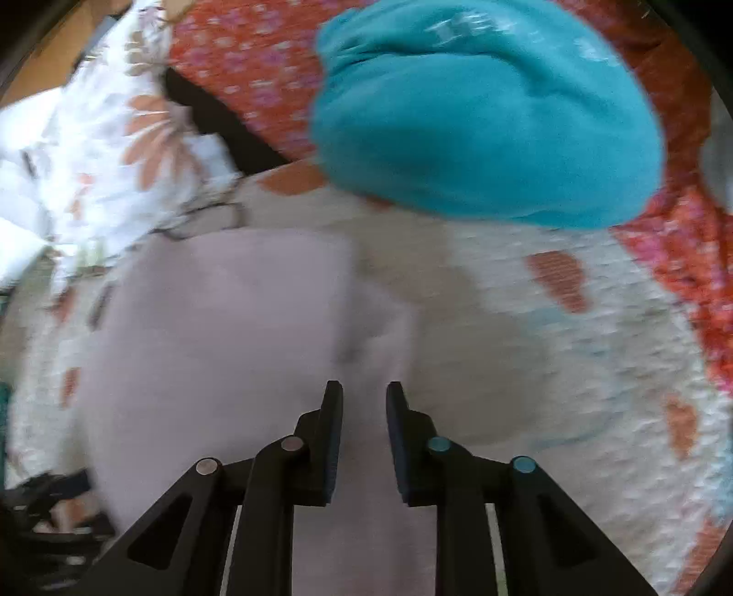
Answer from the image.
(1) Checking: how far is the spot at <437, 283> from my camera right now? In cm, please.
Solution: 18.9 centimetres
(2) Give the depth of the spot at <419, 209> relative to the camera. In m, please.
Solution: 0.215 metres
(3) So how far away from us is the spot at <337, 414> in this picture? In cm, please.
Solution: 10.2 centimetres
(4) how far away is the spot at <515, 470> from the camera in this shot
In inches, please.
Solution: 2.5 inches
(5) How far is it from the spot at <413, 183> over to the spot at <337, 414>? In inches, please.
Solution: 6.5 inches
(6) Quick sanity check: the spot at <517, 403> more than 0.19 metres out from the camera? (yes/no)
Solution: no
